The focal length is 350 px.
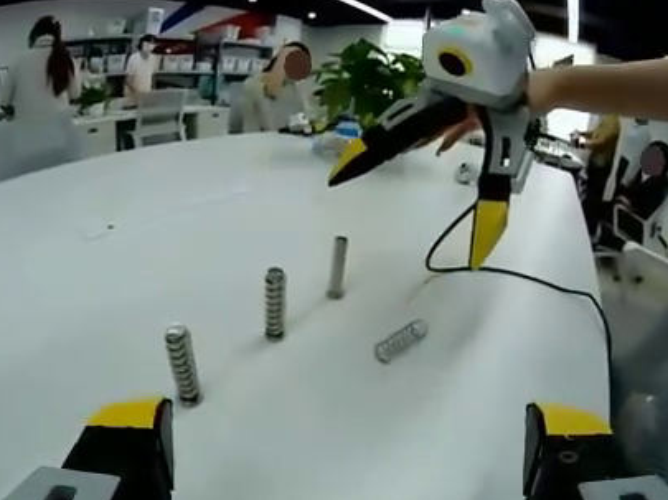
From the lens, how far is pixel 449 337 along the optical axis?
11.01 inches

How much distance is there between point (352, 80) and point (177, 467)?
31.46 inches

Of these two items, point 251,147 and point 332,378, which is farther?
point 251,147

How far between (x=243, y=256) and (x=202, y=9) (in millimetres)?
6435

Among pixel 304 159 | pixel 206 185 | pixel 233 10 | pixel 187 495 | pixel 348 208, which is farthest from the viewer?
pixel 233 10

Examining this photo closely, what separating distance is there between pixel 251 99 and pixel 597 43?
17.368 ft

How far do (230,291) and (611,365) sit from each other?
375 millimetres

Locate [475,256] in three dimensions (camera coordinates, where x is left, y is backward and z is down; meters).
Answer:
(-0.093, -0.217, 0.005)

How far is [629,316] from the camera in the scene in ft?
2.452

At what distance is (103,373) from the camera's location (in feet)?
0.655

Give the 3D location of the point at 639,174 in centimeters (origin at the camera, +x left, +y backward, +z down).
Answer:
(-246.1, -196.5, -61.2)

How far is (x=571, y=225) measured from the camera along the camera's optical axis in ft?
2.057

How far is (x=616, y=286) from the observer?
2.075 m

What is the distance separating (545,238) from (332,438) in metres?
0.519

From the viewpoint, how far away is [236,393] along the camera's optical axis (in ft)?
0.687

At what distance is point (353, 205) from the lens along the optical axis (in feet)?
1.896

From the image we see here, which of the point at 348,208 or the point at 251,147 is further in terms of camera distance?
the point at 251,147

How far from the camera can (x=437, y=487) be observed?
15.4cm

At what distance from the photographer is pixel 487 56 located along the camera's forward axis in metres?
0.197

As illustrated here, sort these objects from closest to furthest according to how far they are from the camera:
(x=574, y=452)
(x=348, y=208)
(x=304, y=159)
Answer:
(x=574, y=452), (x=348, y=208), (x=304, y=159)

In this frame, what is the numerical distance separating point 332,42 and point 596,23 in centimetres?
475.7

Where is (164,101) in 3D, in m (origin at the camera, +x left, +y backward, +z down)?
(1.525, -2.631, -1.300)

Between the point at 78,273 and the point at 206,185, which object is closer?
the point at 78,273
